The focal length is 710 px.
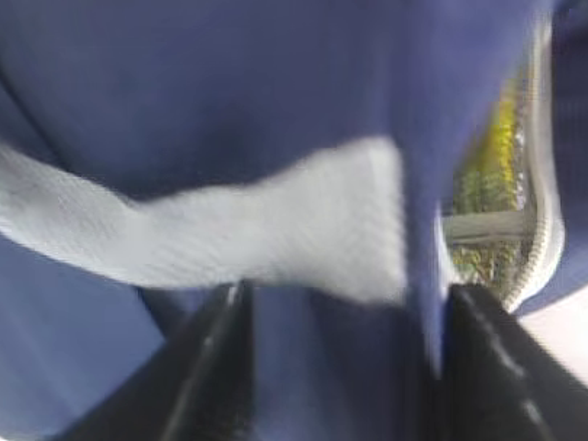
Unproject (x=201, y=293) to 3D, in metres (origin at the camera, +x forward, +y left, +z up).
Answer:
(0.132, 0.017, -0.013)

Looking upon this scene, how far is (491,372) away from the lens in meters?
0.093

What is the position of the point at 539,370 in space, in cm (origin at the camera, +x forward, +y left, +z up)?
(8.9, -3.0, -1.8)

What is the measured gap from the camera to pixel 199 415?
0.086 meters

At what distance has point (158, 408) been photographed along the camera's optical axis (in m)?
0.083

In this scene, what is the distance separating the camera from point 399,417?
4.53 inches

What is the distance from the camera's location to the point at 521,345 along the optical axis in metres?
0.095

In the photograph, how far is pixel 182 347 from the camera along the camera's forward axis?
0.097 meters

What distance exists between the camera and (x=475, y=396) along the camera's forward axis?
0.101 metres

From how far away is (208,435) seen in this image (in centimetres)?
9.0

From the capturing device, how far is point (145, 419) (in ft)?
0.266

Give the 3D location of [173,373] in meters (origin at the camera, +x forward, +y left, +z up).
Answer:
(0.090, 0.014, -0.018)
